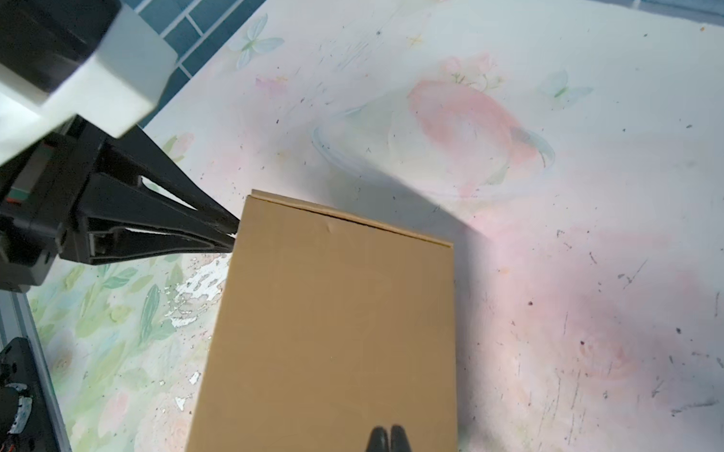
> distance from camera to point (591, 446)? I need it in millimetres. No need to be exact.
196 millimetres.
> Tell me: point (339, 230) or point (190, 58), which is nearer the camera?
Point (339, 230).
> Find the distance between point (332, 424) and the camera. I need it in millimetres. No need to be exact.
175 millimetres.
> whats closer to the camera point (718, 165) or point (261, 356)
Point (261, 356).
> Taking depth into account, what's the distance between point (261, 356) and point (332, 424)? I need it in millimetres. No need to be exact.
54 millimetres.
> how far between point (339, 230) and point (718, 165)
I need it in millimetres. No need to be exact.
304 millimetres.
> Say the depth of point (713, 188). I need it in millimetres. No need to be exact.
240 millimetres.
